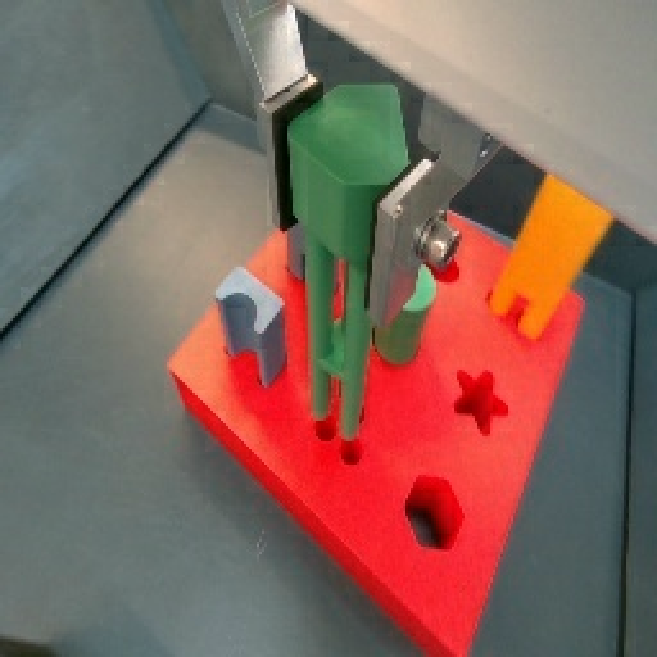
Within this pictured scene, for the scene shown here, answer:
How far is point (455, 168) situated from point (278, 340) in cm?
16.9

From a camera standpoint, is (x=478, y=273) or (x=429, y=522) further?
(x=478, y=273)

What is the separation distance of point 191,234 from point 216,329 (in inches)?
5.43

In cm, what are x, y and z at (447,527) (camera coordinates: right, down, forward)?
(8.4, 9.9, 26.3)

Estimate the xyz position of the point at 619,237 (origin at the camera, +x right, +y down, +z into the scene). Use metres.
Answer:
(0.272, -0.062, 0.361)

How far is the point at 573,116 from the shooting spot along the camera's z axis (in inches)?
2.47

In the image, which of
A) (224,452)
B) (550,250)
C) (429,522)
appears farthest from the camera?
(224,452)

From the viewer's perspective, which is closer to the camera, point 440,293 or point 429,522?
point 429,522

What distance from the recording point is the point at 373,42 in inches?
3.22

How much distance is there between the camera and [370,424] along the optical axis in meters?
0.265

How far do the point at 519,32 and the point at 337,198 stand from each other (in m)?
0.064

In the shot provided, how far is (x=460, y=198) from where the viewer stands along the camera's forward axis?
412 millimetres

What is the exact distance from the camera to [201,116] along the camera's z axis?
1.579 feet

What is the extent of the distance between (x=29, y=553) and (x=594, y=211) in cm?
39.3

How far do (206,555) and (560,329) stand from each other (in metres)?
0.287

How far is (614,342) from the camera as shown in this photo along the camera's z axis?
358mm

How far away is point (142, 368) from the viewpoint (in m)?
0.334

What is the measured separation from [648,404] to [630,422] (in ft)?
0.057

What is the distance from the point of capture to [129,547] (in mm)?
274

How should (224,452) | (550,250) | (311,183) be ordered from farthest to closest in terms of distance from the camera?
(224,452), (550,250), (311,183)

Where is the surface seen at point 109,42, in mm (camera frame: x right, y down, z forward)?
(-223, -226, 417)

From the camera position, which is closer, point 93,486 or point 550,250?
point 550,250

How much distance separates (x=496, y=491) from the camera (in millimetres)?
248
